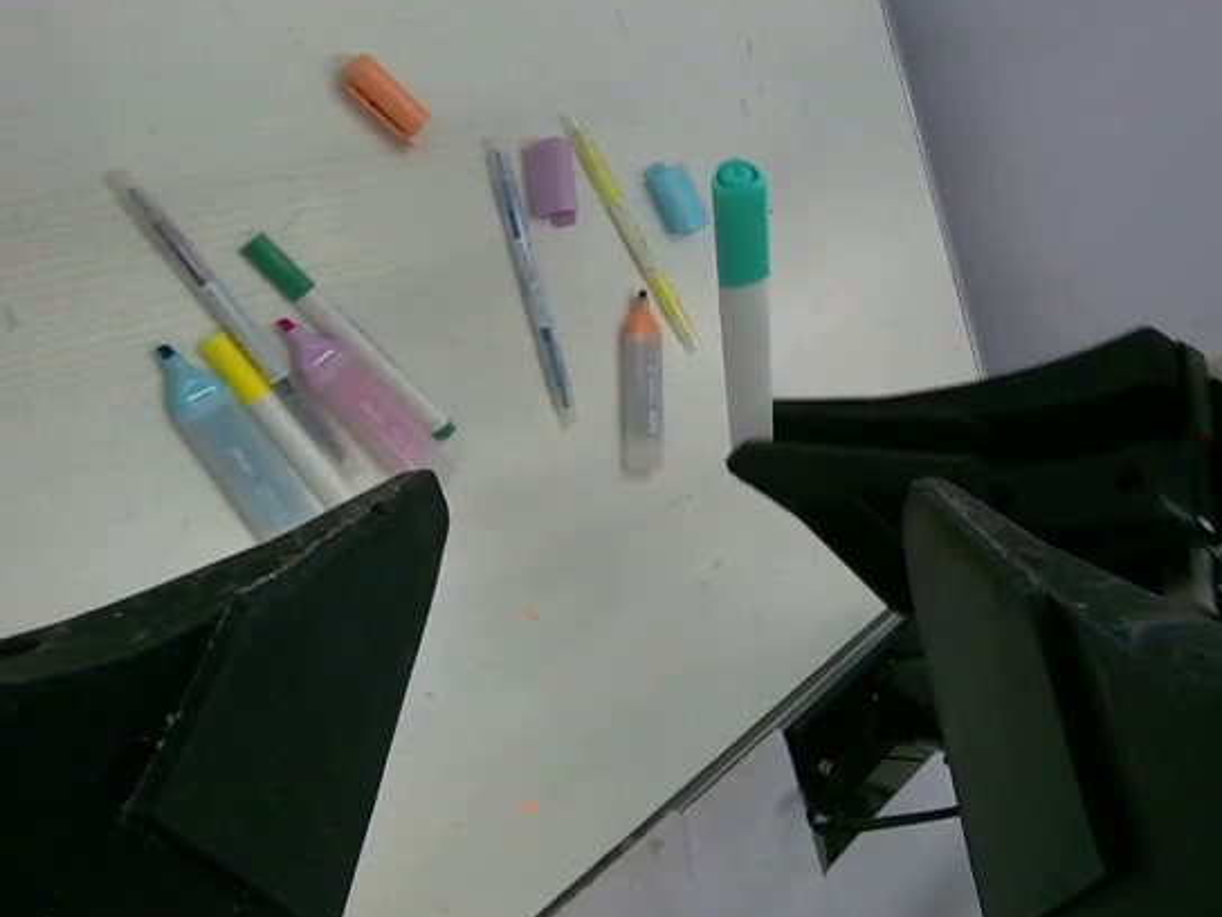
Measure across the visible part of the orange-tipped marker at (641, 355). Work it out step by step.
Physical span: about 10.6 cm
Edge pixels: (641, 291), (641, 475)
Span in the image = 475 - 291 = 184 px
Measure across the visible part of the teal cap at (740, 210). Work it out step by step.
Physical span: about 2.9 cm
Edge pixels: (738, 160), (743, 283)
Span in the image = sqrt((743 - 738)^2 + (283 - 160)^2) = 123 px
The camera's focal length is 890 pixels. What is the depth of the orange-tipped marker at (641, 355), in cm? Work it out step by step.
Distance = focal length * physical span / span in the image = 890 * 10.6 / 184 = 51.3 cm
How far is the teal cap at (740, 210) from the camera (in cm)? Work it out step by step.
Distance = focal length * physical span / span in the image = 890 * 2.9 / 123 = 21.0 cm
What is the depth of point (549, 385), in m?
0.472
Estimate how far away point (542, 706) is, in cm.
45.8
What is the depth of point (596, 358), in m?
0.494
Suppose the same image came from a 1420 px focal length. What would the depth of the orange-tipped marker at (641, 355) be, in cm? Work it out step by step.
Distance = focal length * physical span / span in the image = 1420 * 10.6 / 184 = 81.8 cm
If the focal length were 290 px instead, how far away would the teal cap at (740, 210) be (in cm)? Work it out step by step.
Distance = focal length * physical span / span in the image = 290 * 2.9 / 123 = 6.8 cm
